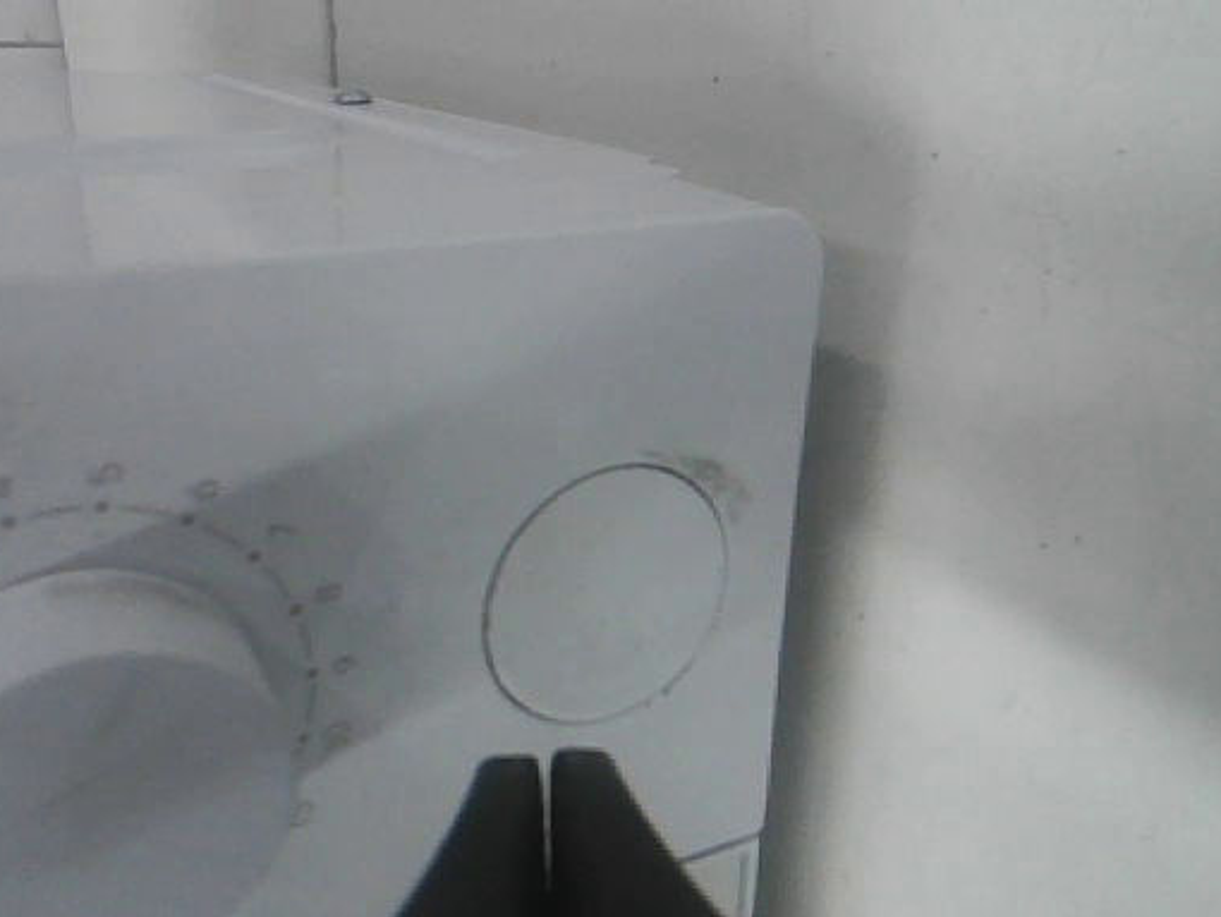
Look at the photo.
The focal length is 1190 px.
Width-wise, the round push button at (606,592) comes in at 4 centimeters.
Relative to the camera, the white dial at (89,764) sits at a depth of 11 centimeters.
